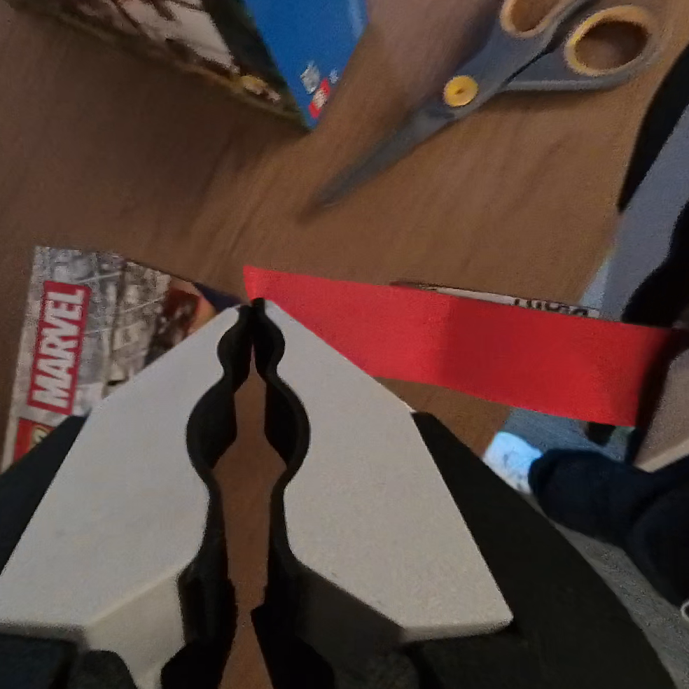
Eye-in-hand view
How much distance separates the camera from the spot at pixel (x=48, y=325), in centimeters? The depth is 22.1 cm.
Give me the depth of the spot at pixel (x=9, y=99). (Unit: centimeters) Around 38.7 cm.
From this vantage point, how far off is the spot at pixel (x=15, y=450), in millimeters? It's 222 mm away.
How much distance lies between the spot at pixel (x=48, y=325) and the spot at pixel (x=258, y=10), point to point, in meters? Just about 0.157 m.
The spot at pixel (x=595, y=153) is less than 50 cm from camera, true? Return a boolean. true
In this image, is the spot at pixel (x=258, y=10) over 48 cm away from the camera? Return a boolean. false
